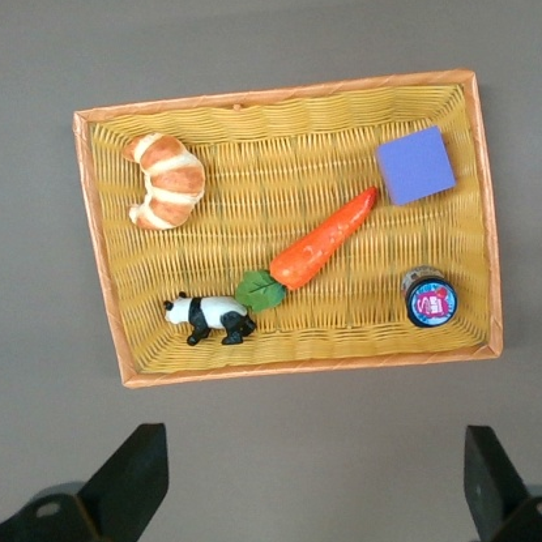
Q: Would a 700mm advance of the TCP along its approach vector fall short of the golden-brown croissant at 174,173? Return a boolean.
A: False
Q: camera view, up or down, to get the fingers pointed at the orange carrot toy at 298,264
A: Up.
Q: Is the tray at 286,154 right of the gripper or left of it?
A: Left.
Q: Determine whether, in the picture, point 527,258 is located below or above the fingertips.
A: Above.
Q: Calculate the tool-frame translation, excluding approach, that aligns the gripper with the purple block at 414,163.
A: 74mm to the right; 129mm up.
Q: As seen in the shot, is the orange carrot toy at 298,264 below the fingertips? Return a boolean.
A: False.
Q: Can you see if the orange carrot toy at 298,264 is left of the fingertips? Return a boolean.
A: True
